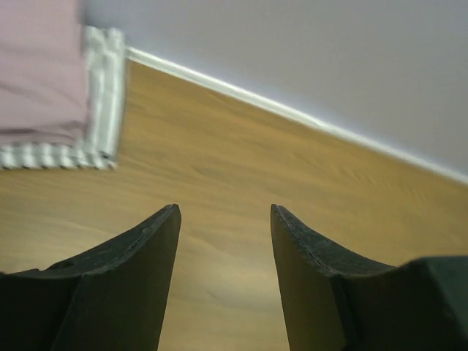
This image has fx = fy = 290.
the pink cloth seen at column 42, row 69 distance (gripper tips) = 35.6 cm
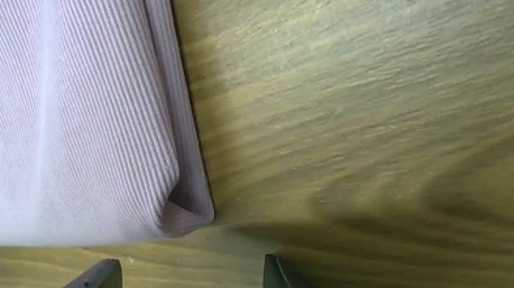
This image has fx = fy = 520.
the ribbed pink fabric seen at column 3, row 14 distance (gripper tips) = 11.2 cm
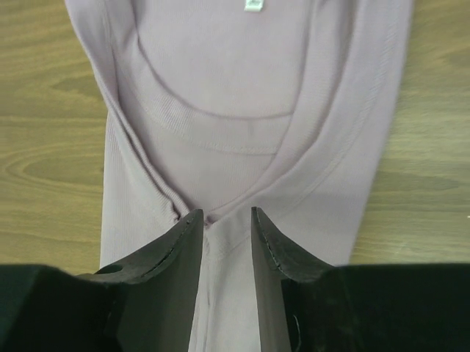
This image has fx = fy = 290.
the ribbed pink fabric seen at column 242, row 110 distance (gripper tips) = 8.7 cm
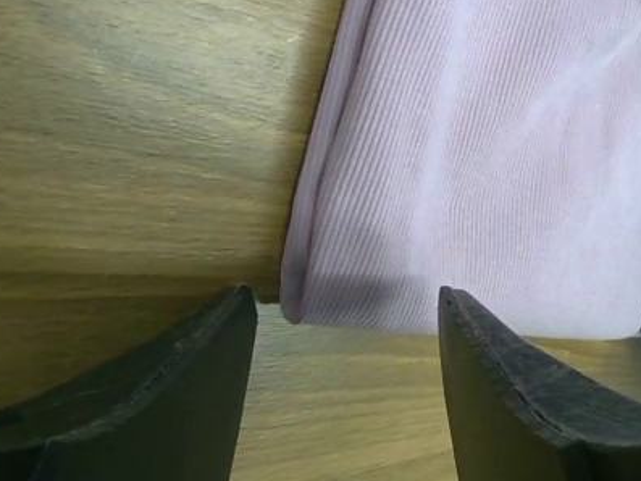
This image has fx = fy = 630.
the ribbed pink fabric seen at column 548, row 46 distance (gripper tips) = 9.9 cm
